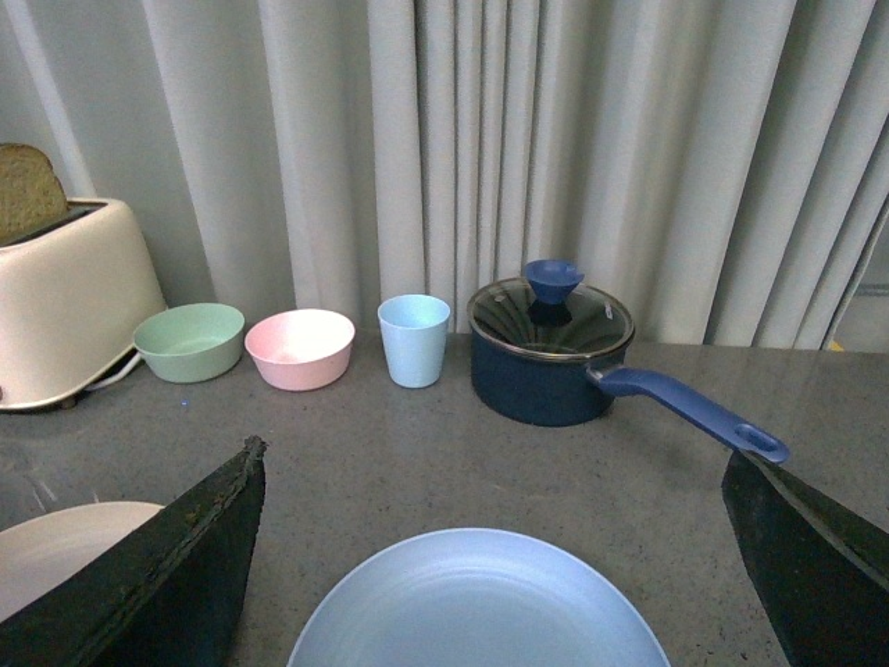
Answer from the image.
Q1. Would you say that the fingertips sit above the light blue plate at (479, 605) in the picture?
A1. yes

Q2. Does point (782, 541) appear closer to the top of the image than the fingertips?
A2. no

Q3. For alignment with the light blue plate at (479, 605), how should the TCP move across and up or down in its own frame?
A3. right by 0.6 inches, then down by 10.6 inches

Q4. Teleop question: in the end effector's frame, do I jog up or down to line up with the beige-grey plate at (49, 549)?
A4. down

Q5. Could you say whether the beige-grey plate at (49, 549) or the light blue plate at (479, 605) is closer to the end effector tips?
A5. light blue plate

